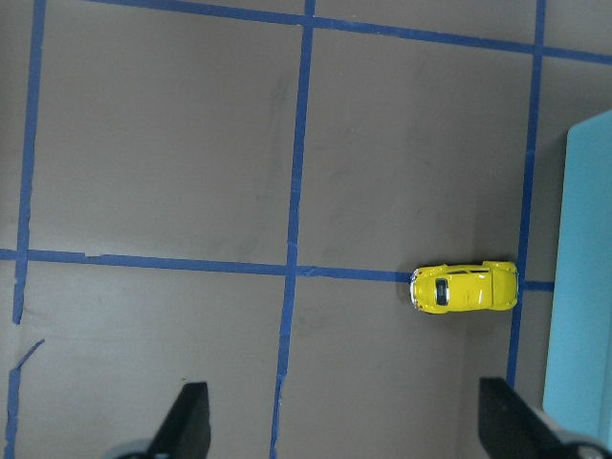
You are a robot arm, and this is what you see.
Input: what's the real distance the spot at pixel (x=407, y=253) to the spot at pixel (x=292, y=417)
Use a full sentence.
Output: The actual distance between the spot at pixel (x=407, y=253) and the spot at pixel (x=292, y=417) is close to 7.8 inches.
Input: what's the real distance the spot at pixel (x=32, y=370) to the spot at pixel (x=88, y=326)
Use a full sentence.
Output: The direct distance between the spot at pixel (x=32, y=370) and the spot at pixel (x=88, y=326) works out to 2.6 inches.
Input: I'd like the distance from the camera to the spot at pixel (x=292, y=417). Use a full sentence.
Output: The camera's distance to the spot at pixel (x=292, y=417) comes out to 17.3 inches.
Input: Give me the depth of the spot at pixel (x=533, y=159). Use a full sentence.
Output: Looking through the camera, the spot at pixel (x=533, y=159) is about 18.0 inches away.
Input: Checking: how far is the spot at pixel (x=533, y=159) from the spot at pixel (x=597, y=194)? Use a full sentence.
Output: The segment joining the spot at pixel (x=533, y=159) and the spot at pixel (x=597, y=194) has a length of 2.9 inches.
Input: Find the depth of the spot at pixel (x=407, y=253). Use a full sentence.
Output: The camera is separated from the spot at pixel (x=407, y=253) by 17.6 inches.
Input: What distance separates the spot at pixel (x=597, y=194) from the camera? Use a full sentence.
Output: The range from the camera to the spot at pixel (x=597, y=194) is 15.9 inches.
